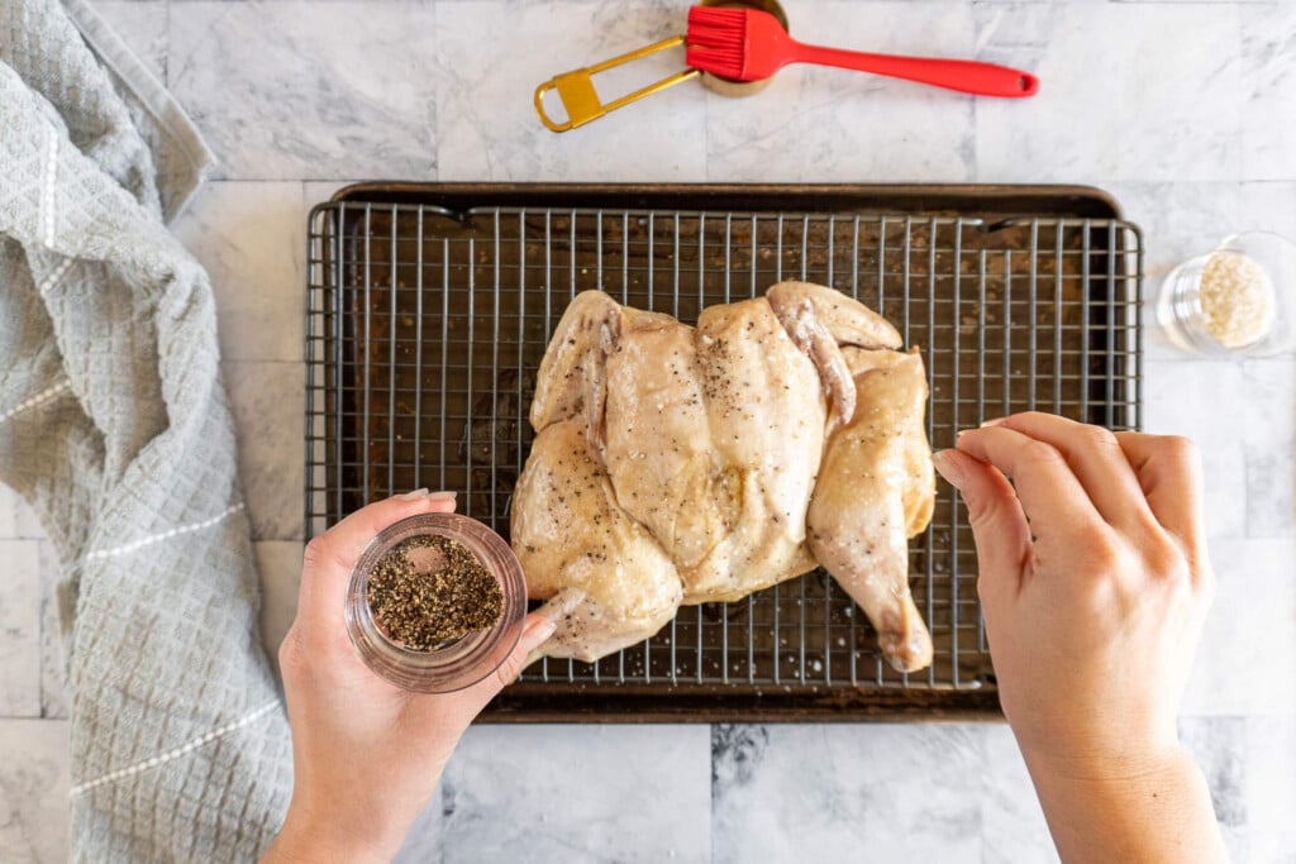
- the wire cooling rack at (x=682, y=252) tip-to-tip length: 41.5 centimetres
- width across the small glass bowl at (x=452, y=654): 7.0 centimetres
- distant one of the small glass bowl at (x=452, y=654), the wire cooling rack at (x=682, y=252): The wire cooling rack
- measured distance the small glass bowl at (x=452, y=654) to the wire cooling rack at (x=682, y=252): 23.6 centimetres
